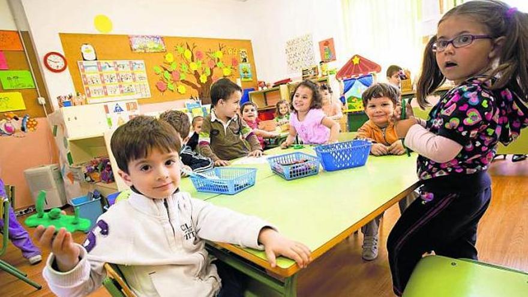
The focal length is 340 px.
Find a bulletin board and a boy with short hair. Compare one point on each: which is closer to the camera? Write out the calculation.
Bulletin board: pixel (170, 62), depth ≈ 430.4 cm
Boy with short hair: pixel (380, 146), depth ≈ 149.5 cm
Comparison: 149.5 < 430.4
Closer: boy with short hair
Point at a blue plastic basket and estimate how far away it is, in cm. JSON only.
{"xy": [225, 180], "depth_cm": 123.7}
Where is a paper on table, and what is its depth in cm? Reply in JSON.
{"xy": [251, 160], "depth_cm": 177.2}
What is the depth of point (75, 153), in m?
3.190
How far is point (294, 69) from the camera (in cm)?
492.2
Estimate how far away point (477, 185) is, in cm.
102.1
